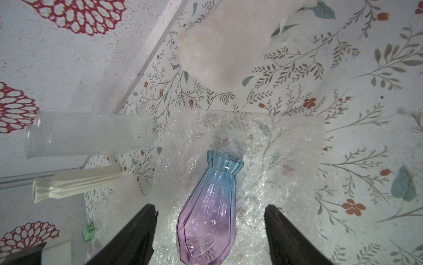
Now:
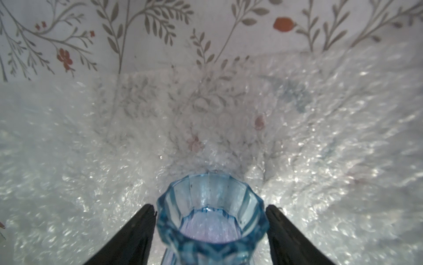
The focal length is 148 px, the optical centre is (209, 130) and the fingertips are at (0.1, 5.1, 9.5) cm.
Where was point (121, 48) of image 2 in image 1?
[210, 103]
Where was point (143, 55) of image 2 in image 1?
[216, 106]
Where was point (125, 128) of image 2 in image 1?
[202, 129]
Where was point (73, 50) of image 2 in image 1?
[195, 100]
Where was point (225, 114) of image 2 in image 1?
[239, 131]
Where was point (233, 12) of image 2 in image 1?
[247, 99]
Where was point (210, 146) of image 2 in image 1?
[231, 143]
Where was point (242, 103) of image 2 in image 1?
[246, 128]
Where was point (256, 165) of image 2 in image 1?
[247, 155]
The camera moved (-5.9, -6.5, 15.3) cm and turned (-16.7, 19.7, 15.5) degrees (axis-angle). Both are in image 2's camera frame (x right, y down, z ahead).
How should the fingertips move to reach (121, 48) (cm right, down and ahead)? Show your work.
Match in image 1: (210, 103)
Lens distortion: small, but non-square pixels can throw off triangulation
Estimated depth ≈ 10.0 cm
Right of the camera ≈ -6.0 cm
Down from the camera ≈ -5.1 cm
Offset = (right, down, depth) − fingertips = (-6.0, -5.1, 10.0) − (0.1, 5.1, 9.5) = (-6.1, -10.2, 0.5) cm
Would closing now pinch that exact spot? no
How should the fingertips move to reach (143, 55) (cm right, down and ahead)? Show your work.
Match in image 1: (216, 106)
Lens distortion: small
Corrected for the turn = (216, 106) rotated by (16.7, -19.7, -15.5) degrees = (148, 62)
Parallax in y = 62 − 55 = 7 px, too small to triangulate
Estimated depth ≈ 9.8 cm
Right of the camera ≈ -4.4 cm
Down from the camera ≈ -4.6 cm
Offset = (right, down, depth) − fingertips = (-4.4, -4.6, 9.8) − (0.1, 5.1, 9.5) = (-4.5, -9.7, 0.3) cm
Would closing now pinch that exact spot? no
